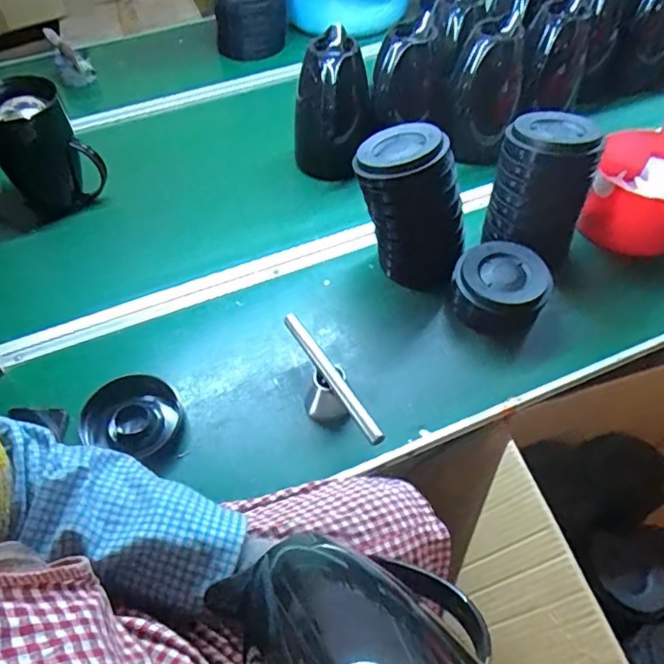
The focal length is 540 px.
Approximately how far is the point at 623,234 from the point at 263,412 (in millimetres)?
583

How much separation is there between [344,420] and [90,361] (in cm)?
35.4

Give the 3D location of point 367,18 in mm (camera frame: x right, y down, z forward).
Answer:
(77, -698, 1253)

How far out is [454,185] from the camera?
73.9 centimetres

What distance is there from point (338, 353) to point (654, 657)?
0.556 metres

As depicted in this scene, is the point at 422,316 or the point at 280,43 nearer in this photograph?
the point at 422,316

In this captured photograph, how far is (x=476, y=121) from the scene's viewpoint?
3.201 ft

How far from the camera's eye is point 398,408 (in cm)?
67.3

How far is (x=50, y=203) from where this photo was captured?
0.920m

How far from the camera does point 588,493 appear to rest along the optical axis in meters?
0.811

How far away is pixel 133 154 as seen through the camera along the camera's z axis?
1054 millimetres

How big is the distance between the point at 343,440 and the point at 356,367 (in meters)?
0.110

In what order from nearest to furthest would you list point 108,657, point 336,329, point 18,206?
1. point 108,657
2. point 336,329
3. point 18,206

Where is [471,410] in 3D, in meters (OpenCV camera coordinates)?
(0.170, 0.098, 0.672)

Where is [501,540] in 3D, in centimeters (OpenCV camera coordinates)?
(20.1, 25.0, 64.6)

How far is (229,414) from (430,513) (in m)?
0.265

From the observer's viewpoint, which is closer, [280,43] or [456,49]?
[456,49]

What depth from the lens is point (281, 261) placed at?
827 millimetres

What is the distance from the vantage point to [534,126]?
2.492 feet

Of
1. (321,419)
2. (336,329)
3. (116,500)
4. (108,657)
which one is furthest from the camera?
(336,329)

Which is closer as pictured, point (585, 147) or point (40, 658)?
point (40, 658)

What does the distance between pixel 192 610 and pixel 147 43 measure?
1288mm

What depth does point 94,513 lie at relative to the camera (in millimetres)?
365
